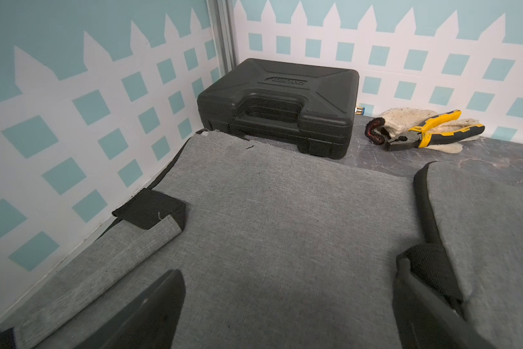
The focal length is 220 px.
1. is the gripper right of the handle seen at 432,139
no
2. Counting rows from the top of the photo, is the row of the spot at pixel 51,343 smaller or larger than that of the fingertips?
larger
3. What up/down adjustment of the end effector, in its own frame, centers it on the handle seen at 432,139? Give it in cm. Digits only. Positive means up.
-3
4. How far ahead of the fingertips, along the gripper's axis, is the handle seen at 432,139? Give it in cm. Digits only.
25
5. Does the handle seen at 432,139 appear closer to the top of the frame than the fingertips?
yes
